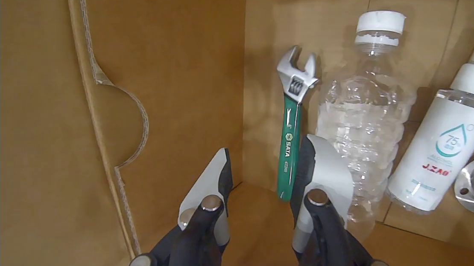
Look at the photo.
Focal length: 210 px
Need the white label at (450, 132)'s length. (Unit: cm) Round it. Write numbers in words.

eight centimetres

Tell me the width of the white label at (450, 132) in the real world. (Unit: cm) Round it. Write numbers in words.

four centimetres

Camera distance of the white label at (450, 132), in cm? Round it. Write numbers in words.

thirteen centimetres

